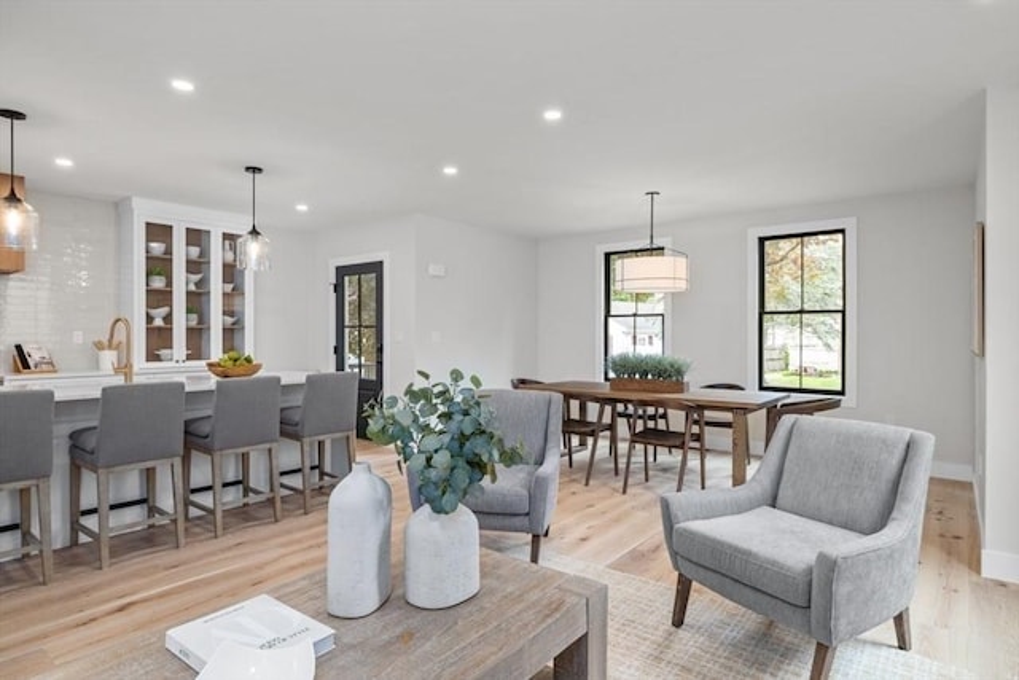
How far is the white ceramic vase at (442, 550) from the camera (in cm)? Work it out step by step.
Endpoints: (428, 505), (428, 609)
True size ≈ 28.2 cm
Size in pixels = 609 - 505 = 104 px
Focal length ≈ 610 px
Depth = focal length * true size / size in pixels = 610 * 28.2 / 104 = 165.4 cm
